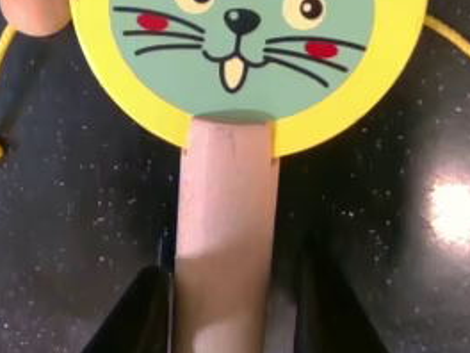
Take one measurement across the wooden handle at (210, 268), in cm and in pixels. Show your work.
Real size ≈ 1.3 cm
Opposite edges: (175, 266), (267, 273)
Size in the image = √((267 − 175)² + (273 − 266)²) = 92 px
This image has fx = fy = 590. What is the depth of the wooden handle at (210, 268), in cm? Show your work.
Distance from the camera = focal length × real size / size in the image = 590 × 1.3 / 92 = 8.3 cm
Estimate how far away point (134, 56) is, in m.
0.075
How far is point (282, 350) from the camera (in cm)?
7.3
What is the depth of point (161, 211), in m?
0.099
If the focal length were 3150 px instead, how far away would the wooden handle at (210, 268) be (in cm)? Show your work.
Distance from the camera = focal length × real size / size in the image = 3150 × 1.3 / 92 = 44.5 cm
